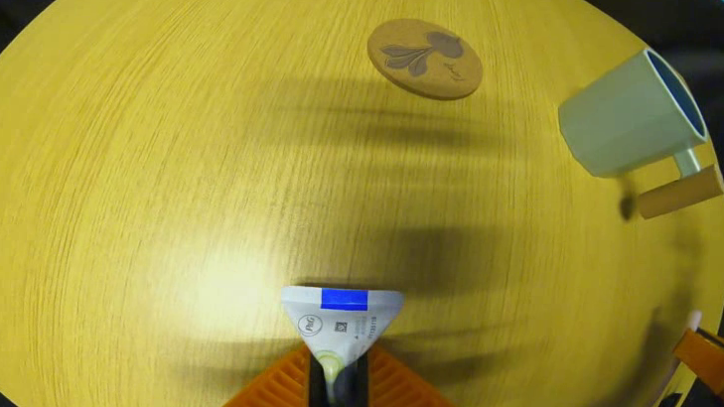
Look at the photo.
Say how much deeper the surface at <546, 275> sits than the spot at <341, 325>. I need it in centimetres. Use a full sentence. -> The surface at <546, 275> is farther from the camera than the spot at <341, 325> by 4.8 cm.
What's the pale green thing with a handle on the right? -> a mug
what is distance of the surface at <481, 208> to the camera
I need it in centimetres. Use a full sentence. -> The surface at <481, 208> lies at roughly 16.6 cm from the camera.
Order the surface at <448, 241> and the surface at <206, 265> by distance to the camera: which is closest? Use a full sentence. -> Of the surface at <448, 241> and the surface at <206, 265>, the lower depth value goes to the surface at <206, 265>.
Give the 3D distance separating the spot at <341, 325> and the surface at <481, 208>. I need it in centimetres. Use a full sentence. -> Between the spot at <341, 325> and the surface at <481, 208>, the distance is 10.3 cm.
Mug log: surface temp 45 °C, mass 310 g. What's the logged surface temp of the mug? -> The mug's logged surface temp is 45 °C.
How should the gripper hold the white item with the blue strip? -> gently, without squeezing hard
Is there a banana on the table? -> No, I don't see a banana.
